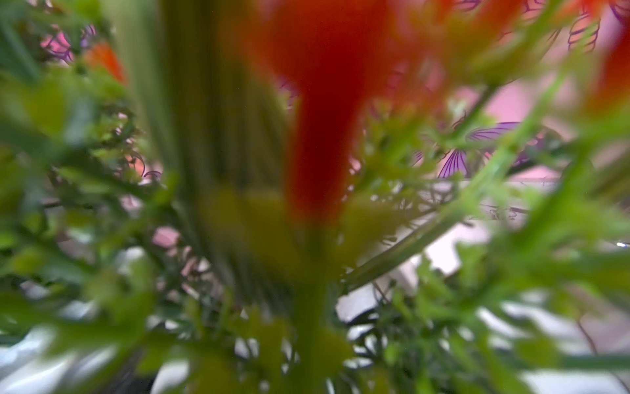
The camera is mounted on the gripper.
### How far is the surface at (504, 374) from me, looking through this camera (millimeters)?
61

### What's the z-distance of the surface at (518, 376) from the camera (millimeters)?
63

### What is the distance between the camera and the surface at (399, 79) (millimeters)?
74

### Along the viewing direction, how far away is the surface at (145, 346) (millimeters)?
70

### Which one is closer to the lens, the surface at (172, 330) or the surface at (126, 367), in this image?
surface at (126, 367)

### Determine whether the surface at (356, 364) is located at a distance greater than 42 millimeters from the camera.
yes

